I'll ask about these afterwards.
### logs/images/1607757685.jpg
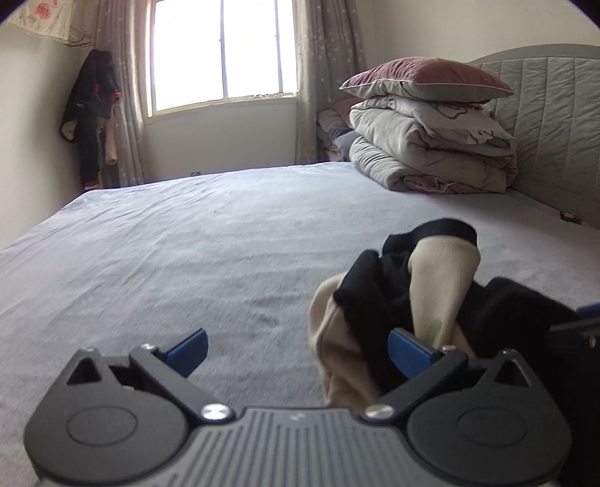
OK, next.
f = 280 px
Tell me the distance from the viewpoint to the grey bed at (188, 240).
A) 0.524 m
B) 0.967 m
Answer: A
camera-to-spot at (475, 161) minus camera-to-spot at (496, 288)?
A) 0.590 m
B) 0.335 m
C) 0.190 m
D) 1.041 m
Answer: A
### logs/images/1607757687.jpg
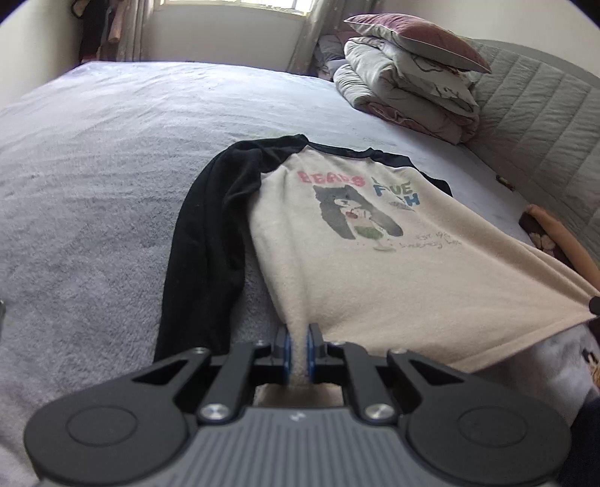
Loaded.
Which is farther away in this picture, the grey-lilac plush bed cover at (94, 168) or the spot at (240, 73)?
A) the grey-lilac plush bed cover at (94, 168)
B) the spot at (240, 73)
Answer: B
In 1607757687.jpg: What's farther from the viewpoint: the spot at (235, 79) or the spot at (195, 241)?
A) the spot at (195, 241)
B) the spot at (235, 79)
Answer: B
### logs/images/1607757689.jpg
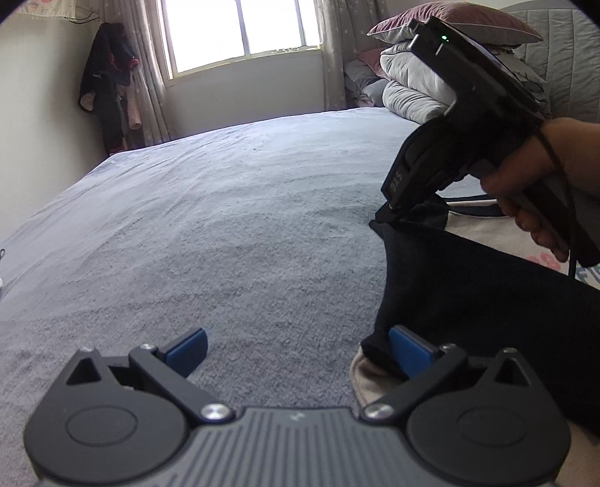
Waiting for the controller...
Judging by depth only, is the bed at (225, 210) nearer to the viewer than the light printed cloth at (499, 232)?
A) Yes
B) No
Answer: B
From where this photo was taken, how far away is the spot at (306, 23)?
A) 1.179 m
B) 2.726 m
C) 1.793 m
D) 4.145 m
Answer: C
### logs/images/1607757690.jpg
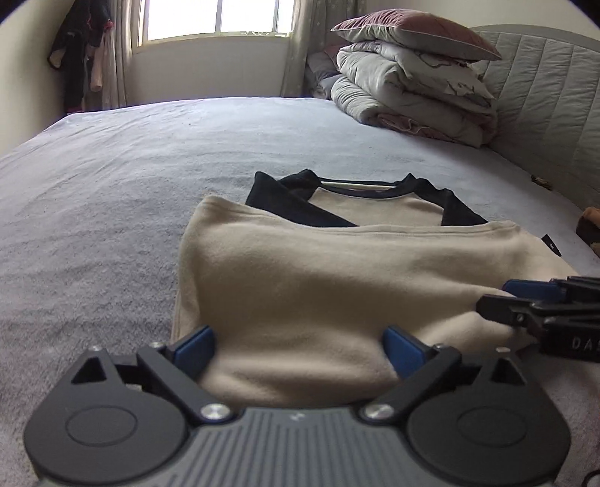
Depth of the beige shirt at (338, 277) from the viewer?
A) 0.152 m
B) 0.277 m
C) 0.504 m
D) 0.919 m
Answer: A
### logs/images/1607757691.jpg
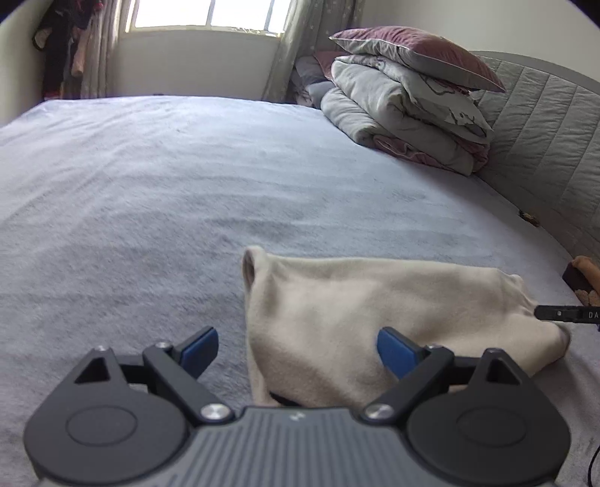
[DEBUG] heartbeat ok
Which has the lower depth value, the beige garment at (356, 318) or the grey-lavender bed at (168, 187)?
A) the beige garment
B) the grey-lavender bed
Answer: A
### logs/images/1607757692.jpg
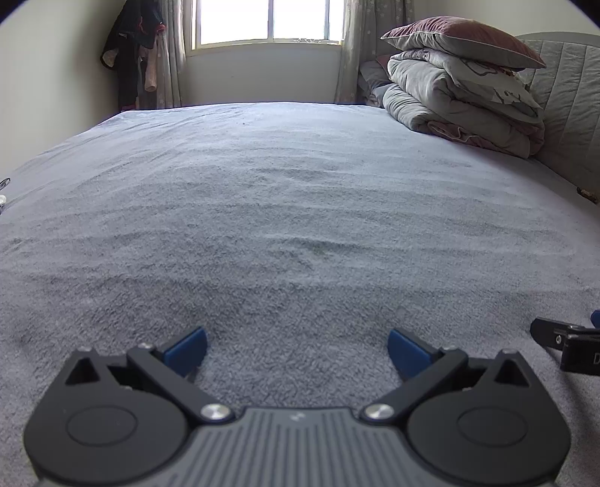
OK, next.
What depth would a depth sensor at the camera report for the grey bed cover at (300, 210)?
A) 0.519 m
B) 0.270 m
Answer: B
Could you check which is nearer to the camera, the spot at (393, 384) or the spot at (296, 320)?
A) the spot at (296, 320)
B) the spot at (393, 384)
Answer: B
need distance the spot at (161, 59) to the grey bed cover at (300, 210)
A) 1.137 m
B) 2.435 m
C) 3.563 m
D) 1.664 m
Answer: B
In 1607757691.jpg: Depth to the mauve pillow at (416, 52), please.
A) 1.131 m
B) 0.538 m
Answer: B
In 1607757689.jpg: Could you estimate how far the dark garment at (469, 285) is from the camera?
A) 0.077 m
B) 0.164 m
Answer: B
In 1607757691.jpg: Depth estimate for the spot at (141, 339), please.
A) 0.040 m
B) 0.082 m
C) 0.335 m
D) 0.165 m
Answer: D
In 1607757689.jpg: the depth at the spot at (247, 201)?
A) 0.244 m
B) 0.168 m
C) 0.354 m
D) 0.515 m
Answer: C
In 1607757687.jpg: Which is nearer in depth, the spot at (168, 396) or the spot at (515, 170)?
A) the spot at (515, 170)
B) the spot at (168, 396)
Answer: B
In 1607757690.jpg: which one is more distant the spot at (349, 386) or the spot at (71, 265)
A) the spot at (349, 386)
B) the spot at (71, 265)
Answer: B
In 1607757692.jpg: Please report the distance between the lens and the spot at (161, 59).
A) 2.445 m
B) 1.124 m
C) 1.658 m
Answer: C
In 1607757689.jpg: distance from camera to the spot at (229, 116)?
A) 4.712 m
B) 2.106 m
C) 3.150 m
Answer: B
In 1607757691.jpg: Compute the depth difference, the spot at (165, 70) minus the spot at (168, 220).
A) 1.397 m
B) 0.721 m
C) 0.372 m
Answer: A
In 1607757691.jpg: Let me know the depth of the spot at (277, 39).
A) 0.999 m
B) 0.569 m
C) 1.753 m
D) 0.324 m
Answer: C
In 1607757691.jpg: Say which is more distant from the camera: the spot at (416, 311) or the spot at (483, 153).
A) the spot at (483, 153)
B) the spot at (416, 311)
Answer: A
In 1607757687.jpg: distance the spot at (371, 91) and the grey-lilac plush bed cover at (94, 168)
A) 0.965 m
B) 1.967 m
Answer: A
